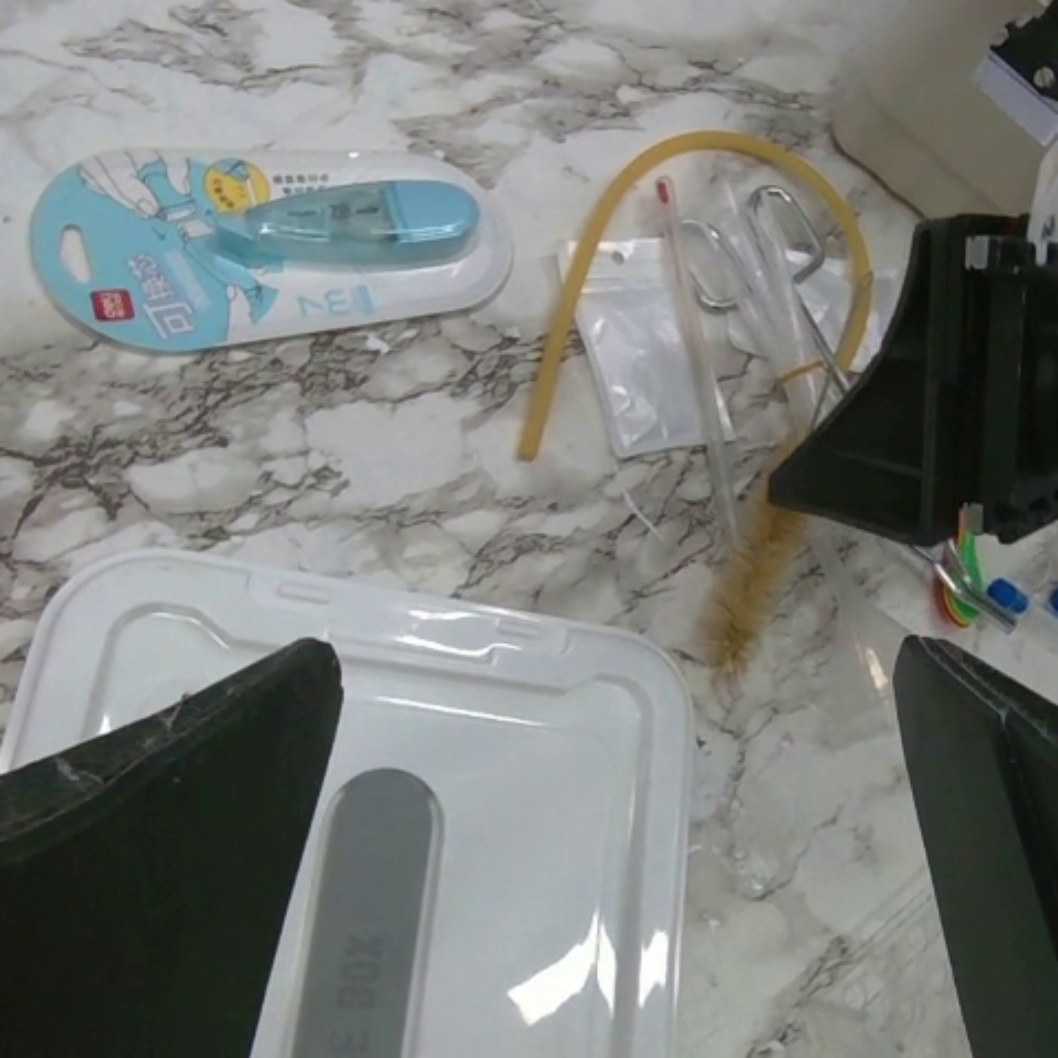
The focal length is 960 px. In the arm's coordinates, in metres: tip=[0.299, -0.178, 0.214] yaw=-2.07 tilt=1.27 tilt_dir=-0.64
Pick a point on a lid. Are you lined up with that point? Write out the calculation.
Lid: pixel (486, 902)
Going straight down, the gripper lands at: (410, 790)
Offset right in the image ~ 0.027 m
Offset up in the image ~ -0.033 m
Image right, in the arm's axes = (cos(yaw), sin(yaw)) = (cos(-2.07), sin(-2.07)) = (-0.479, -0.878)
Image up, in the arm's axes = (-sin(yaw), cos(yaw)) = (0.878, -0.479)
Move = offset right * image right + offset up * image up = 0.027 * (-0.479, -0.878) + (-0.033) * (0.878, -0.479) = (-0.042, -0.008) m
Goal = tip + move = (0.299, -0.178) + (-0.042, -0.008) = (0.257, -0.186) m
Distance to move = sqrt((-0.042)**2 + (-0.008)**2) = 0.043 m
Lined up (within 0.02 m)? 0.043 >= 0.02, so no
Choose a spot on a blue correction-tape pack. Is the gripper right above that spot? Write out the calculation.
Blue correction-tape pack: pixel (201, 247)
Going straight down, the gripper lands at: (410, 790)
Offset right in the image ~ -0.091 m
Offset up in the image ~ 0.186 m
Image right, in the arm's axes = (cos(yaw), sin(yaw)) = (cos(-2.07), sin(-2.07)) = (-0.479, -0.878)
Image up, in the arm's axes = (-sin(yaw), cos(yaw)) = (0.878, -0.479)
Move = offset right * image right + offset up * image up = -0.091 * (-0.479, -0.878) + 0.186 * (0.878, -0.479) = (0.207, -0.009) m
Goal = tip + move = (0.299, -0.178) + (0.207, -0.009) = (0.506, -0.187) m
Distance to move = sqrt(0.207**2 + (-0.009)**2) = 0.207 m
Lined up (within 0.02 m)? 0.207 >= 0.02, so no
